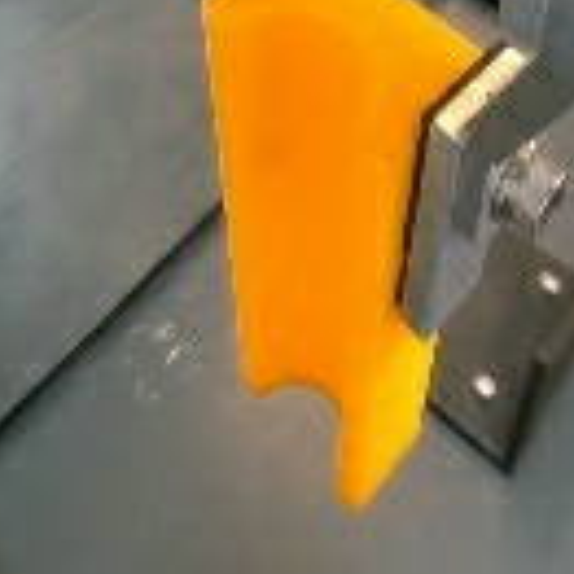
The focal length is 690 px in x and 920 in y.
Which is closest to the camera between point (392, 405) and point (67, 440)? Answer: point (392, 405)
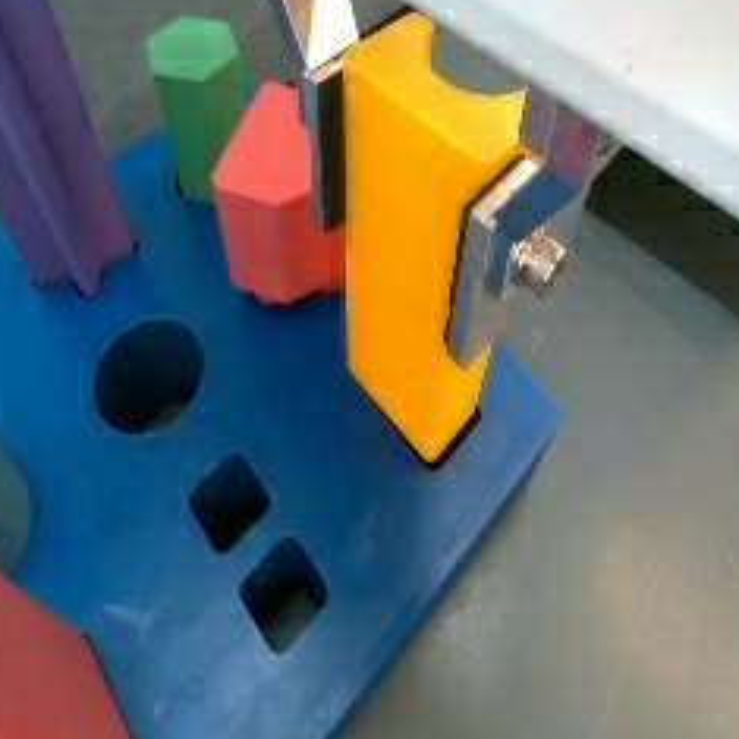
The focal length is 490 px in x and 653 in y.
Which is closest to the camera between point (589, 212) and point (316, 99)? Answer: point (316, 99)
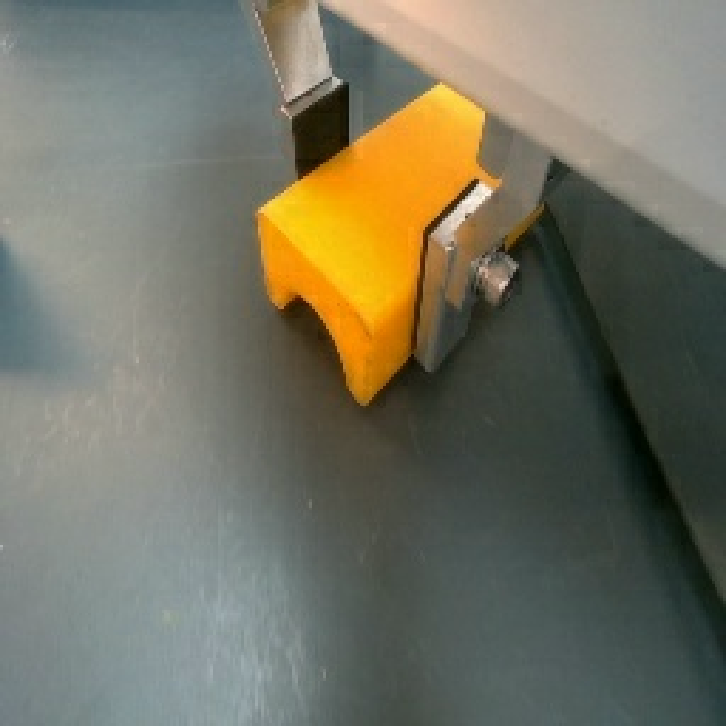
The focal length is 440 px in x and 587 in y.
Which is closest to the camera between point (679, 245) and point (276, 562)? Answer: point (276, 562)
